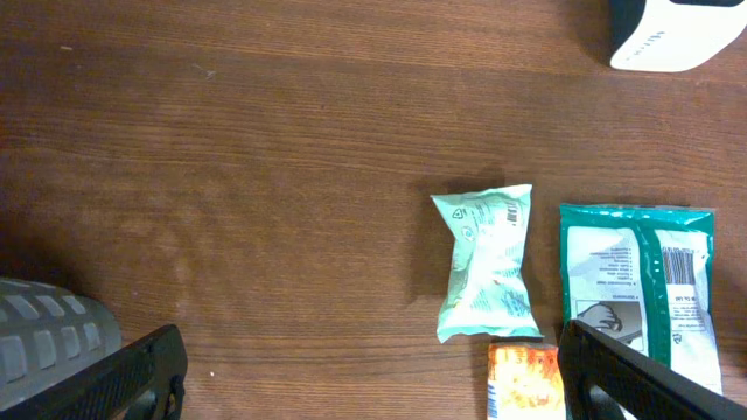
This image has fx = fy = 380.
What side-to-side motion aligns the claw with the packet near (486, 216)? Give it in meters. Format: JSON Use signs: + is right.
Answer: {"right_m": 0.09}
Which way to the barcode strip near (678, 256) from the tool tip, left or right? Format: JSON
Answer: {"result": "right"}
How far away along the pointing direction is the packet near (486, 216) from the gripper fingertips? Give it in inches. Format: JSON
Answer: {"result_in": 8}
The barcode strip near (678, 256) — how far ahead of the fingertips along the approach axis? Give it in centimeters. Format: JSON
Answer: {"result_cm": 20}
